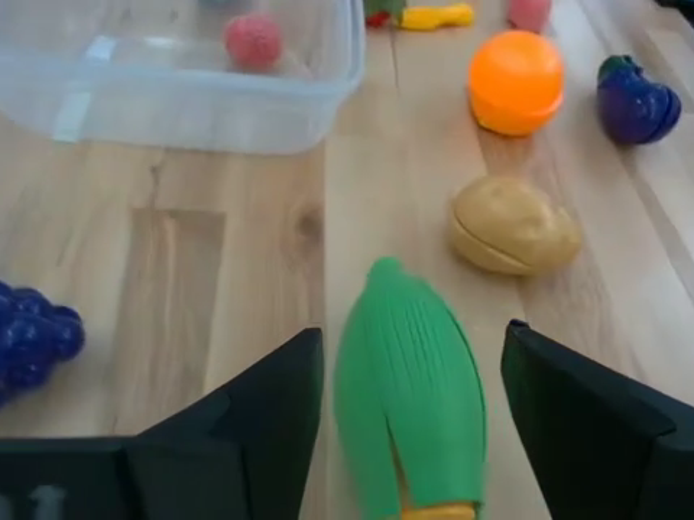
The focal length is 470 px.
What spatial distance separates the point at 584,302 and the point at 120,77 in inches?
8.52

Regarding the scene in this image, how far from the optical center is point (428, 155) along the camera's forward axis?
254 mm

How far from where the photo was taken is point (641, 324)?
210 millimetres

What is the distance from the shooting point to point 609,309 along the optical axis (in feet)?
0.69

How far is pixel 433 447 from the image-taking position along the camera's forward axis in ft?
0.40

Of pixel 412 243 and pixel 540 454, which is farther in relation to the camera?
pixel 412 243

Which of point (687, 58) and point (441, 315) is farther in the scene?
point (687, 58)

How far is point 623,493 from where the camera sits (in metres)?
0.06

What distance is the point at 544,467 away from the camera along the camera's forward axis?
83 millimetres

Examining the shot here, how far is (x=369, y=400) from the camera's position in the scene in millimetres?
136

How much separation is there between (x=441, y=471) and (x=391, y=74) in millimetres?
242

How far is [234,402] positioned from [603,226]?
0.766 ft

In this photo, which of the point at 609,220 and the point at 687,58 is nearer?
the point at 609,220

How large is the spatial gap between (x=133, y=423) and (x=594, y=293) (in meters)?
0.20

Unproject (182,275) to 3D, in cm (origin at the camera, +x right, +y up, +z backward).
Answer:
(-6.7, -0.6, -19.3)

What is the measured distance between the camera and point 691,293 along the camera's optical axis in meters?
0.22

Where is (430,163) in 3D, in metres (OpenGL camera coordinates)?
(0.045, 0.051, -0.250)
